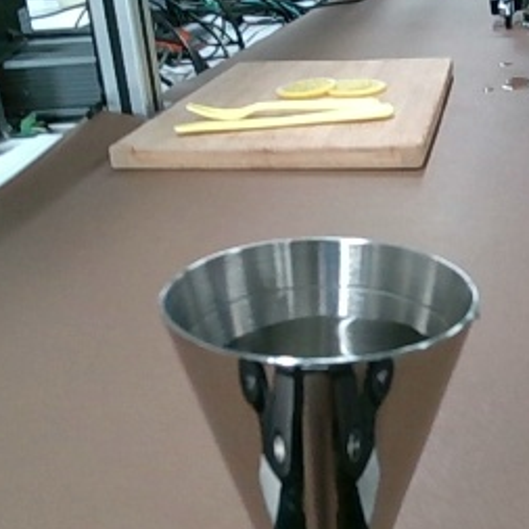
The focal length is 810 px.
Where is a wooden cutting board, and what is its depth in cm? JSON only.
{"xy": [398, 143], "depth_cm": 58.3}
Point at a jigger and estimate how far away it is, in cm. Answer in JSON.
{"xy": [318, 343], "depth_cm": 14.4}
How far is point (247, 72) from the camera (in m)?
0.835
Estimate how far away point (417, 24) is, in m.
1.207
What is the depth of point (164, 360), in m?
0.356
